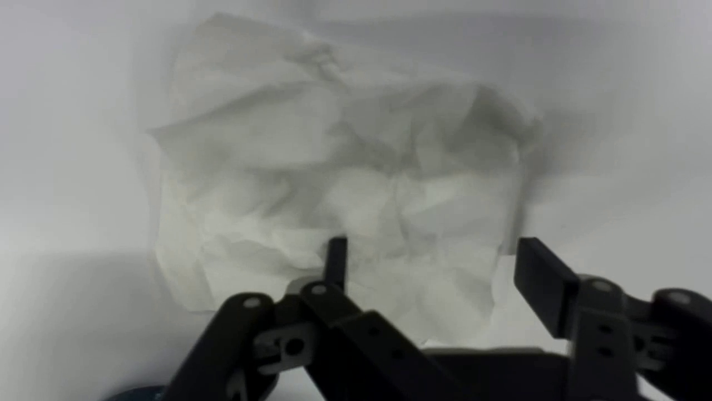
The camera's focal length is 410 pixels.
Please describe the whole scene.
A wrinkled, whitish sheet that looks like tissue or thin paper is spread on a pale surface. The black fingers of a gripper reach in from the bottom of the view, partly overlapping the sheet. Soft shadows fall across the surface around it.
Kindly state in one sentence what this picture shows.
The picture shows a black robotic gripper positioned over a crumpled, whitish sheet of thin material on a light surface.
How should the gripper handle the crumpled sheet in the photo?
It should pinch a raised fold gently and lift slowly, as the thin sheet may tear.
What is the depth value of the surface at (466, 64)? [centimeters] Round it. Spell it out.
fourteen centimetres
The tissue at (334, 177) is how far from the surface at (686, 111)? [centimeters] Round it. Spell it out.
thirteen centimetres
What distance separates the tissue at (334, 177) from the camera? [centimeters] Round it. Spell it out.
fifteen centimetres
